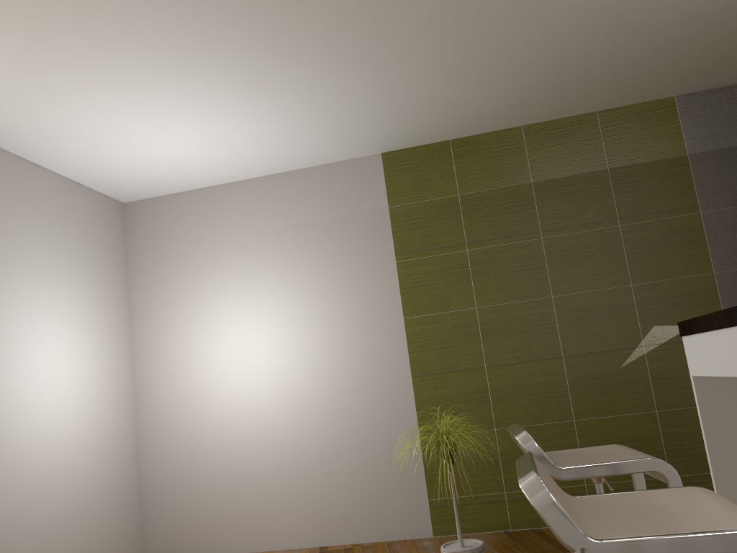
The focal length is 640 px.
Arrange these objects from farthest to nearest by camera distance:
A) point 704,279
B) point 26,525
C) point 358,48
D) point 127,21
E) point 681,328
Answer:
1. point 704,279
2. point 26,525
3. point 358,48
4. point 127,21
5. point 681,328

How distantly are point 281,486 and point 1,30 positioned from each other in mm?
3286

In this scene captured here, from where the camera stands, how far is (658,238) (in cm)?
430

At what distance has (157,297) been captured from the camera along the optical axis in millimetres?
4987

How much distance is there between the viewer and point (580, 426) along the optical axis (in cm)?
423

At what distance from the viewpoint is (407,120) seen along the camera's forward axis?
4258mm

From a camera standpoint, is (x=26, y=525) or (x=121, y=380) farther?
(x=121, y=380)

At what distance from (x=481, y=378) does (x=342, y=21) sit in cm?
252

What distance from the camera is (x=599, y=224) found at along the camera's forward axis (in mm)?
4399

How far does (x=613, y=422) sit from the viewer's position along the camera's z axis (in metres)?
4.20

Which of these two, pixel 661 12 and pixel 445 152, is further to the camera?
pixel 445 152

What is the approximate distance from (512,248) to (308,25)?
220cm

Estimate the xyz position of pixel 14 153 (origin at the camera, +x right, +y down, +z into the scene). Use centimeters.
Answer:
(-221, -77, 399)

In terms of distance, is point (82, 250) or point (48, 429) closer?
point (48, 429)

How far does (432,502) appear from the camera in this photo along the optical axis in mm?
4351

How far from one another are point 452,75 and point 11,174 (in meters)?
2.76

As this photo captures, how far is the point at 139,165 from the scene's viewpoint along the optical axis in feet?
14.6

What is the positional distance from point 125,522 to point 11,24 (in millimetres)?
3351

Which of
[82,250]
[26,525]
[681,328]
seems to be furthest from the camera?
[82,250]

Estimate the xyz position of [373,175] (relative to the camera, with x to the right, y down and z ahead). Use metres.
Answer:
(0.04, -0.76, 4.78)

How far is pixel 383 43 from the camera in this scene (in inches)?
129

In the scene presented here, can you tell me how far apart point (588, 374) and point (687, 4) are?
2.28m

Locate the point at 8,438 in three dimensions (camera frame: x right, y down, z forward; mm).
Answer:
(-2029, 910, 3595)
